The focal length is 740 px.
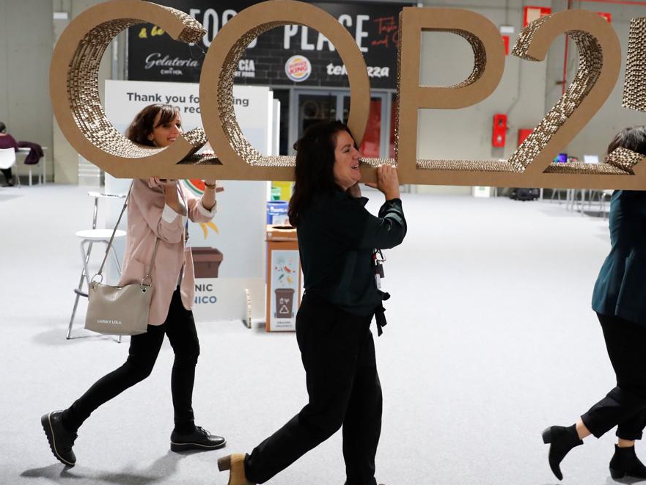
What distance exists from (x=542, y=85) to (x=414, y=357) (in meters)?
11.4

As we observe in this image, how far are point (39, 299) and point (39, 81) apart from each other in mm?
10537

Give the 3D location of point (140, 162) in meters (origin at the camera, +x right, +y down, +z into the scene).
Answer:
(-0.51, -0.22, 2.11)

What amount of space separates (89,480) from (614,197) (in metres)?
2.25

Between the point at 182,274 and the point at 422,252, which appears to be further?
the point at 422,252

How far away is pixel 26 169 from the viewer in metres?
15.2

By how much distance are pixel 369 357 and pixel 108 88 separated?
323cm

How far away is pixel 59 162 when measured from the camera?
14945 millimetres

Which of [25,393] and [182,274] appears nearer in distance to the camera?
[182,274]

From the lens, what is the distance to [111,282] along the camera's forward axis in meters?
5.25

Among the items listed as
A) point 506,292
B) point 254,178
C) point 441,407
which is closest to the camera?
point 254,178

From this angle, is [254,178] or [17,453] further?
[17,453]

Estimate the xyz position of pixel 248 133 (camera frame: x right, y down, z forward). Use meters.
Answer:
(-0.49, -0.73, 5.03)

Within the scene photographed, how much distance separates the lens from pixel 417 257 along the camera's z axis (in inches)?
307

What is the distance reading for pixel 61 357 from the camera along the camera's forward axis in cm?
438

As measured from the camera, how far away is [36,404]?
3.66 metres

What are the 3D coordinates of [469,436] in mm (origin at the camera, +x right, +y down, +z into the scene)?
(666, 879, 3341)

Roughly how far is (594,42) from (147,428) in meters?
2.47

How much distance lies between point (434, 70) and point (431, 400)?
37.4 ft

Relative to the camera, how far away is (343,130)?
6.96ft

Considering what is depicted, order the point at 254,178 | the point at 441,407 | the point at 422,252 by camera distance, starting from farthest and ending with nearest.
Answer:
the point at 422,252 → the point at 441,407 → the point at 254,178

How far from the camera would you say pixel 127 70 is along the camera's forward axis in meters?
14.2

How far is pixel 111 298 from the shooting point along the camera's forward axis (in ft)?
9.24
